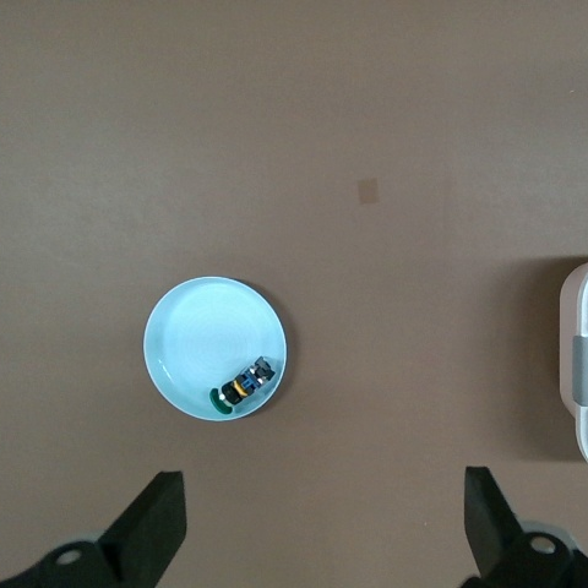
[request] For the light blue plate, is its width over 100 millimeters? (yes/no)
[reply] Yes.
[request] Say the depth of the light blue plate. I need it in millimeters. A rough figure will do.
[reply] About 611 millimeters from the camera.
